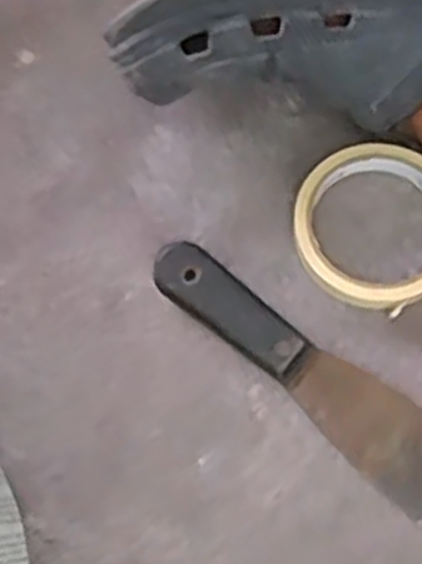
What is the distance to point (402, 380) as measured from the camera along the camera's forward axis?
50.2 cm

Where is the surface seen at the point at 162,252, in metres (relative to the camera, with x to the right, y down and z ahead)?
(-0.027, -0.017, 0.517)

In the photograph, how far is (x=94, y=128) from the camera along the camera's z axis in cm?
56.0

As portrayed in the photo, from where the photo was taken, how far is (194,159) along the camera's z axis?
0.548 m

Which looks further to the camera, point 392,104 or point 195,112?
point 195,112

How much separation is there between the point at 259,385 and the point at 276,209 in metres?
0.104

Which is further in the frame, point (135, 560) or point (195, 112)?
point (195, 112)

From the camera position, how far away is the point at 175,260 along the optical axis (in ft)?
1.679

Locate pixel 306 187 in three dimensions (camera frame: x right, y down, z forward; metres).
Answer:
(0.054, -0.054, 0.517)

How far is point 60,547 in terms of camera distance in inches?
19.20

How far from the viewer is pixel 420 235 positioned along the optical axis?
1.723 feet

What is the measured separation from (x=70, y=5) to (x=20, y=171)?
0.117 m

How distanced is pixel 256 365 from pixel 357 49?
17.7 cm

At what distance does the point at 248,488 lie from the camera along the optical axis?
49.1cm

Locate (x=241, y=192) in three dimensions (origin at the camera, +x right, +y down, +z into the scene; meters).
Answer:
(0.018, -0.053, 0.539)

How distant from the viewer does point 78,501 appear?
0.494 meters

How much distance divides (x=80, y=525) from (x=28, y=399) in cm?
7.5

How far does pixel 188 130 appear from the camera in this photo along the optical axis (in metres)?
0.553

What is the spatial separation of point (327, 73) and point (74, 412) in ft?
0.752

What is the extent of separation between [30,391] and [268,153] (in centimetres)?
19.5

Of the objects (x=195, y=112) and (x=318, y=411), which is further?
(x=195, y=112)
